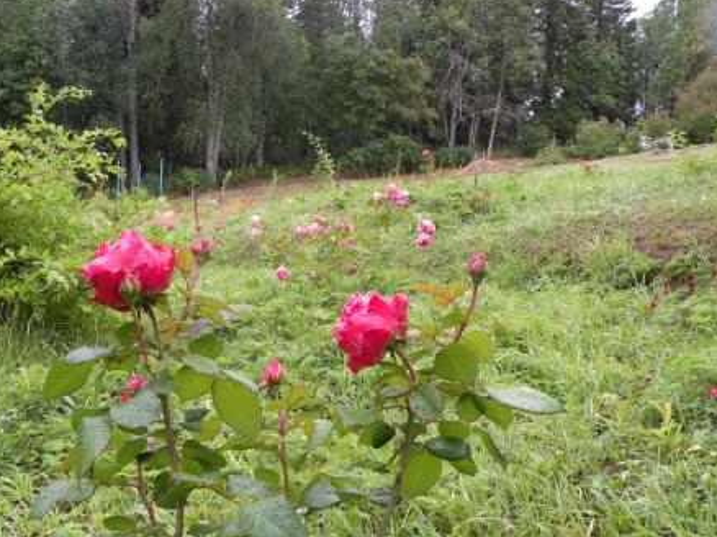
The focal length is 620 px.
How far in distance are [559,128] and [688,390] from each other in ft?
91.6

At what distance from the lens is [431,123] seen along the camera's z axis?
2502cm

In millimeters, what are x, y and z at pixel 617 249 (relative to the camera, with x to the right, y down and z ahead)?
(1415, -102, 3459)

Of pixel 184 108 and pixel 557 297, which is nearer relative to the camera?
pixel 557 297

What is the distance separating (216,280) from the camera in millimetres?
4146

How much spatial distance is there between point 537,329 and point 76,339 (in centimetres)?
206

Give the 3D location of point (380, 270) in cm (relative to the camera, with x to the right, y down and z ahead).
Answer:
(13, 2, 368)

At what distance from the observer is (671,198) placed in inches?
172

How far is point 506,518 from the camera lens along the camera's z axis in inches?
57.1

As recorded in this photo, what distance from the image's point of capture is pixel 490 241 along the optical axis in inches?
167

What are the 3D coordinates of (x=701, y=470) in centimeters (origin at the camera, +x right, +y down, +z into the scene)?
(81, 48, 151)

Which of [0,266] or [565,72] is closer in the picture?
[0,266]

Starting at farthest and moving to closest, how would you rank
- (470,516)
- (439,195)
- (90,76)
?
(90,76)
(439,195)
(470,516)

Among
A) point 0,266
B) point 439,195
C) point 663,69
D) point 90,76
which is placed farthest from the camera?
point 663,69

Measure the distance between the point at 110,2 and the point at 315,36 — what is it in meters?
7.93

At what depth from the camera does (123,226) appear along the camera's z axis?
10.1ft

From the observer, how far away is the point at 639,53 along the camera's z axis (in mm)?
33383

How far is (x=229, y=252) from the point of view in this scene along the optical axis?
17.8 ft

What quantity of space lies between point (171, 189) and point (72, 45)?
5.36 metres

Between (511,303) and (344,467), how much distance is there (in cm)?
173

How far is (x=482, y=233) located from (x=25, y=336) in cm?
311

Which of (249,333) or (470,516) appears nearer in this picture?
(470,516)

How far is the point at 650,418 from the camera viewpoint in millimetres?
1822
